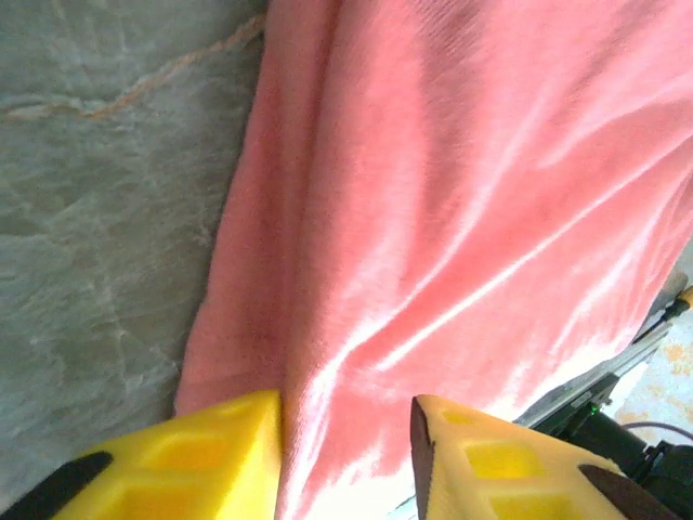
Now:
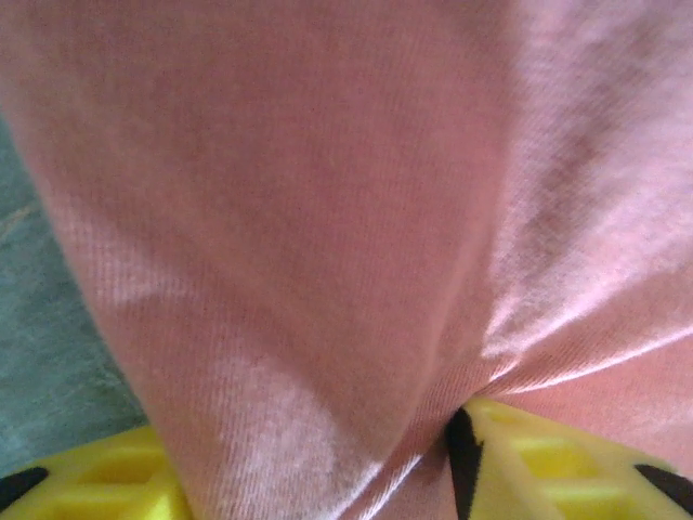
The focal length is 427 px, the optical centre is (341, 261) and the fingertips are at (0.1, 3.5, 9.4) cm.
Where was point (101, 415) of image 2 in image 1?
[187, 272]
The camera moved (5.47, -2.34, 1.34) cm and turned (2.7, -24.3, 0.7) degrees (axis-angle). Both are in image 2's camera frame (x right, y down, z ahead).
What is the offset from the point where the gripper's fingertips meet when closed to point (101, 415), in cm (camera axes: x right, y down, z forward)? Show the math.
Match in image 1: (187, 272)
Lens distortion: small
Corrected for the turn = (187, 272) rotated by (-2.7, 24.3, -0.7) degrees = (375, 292)
Disparity in x = 375 - 101 = 274 px
Pixels from centre = 375 - 341 = 34 px
Depth = (focal length · move right - pixels from centre · move ahead) / disparity = (427 · 5.47 - 34 · 1.34) / 274 = (2335.69 - 45.56) / 274 = 2290.13 / 274 = 8.4 cm
Right of the camera = (x - centre x) · depth / focal length = (101 - 341) · 8.4 / 427 = -4.7 cm
Down from the camera = (y - centre y) · depth / focal length = (415 - 261) · 8.4 / 427 = 3.0 cm
From the fingertips = (right, down, depth) - fingertips = (-4.7, 3.0, 8.4) - (0.1, 3.5, 9.4) = (-4.8, -0.5, -1.0) cm
Is that point where the fingertips would close? maybe
